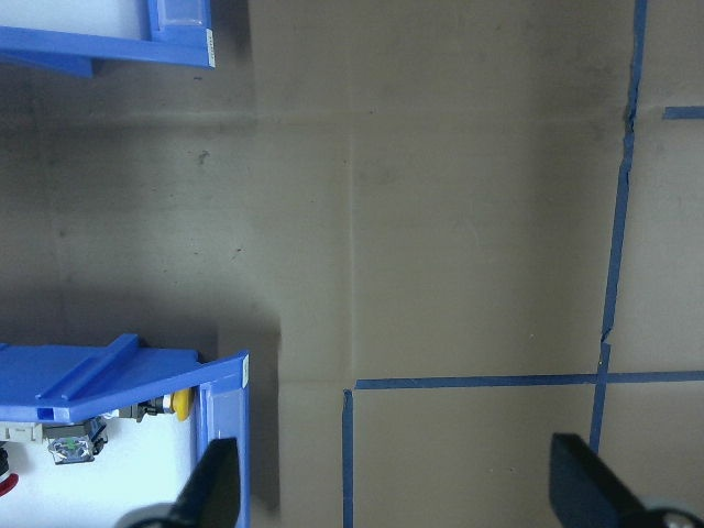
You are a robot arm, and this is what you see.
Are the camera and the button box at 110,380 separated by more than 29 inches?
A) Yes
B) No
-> B
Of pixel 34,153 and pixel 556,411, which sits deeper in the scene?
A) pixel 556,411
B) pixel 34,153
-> A
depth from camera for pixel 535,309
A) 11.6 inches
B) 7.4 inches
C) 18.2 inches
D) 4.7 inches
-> C
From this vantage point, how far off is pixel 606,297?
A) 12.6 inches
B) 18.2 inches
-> B
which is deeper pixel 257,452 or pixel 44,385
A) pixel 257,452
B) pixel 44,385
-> A
